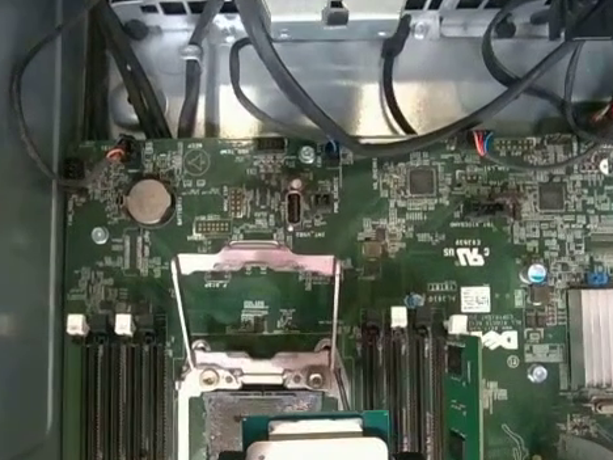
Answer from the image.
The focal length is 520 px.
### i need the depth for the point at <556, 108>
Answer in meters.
0.257 m.

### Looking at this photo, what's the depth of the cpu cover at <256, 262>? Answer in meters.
0.229 m.

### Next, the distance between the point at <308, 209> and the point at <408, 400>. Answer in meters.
0.094 m.

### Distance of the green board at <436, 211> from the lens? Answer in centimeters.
23.7 cm.

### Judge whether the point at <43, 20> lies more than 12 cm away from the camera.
Yes.

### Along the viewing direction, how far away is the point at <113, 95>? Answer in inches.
10.2 in.

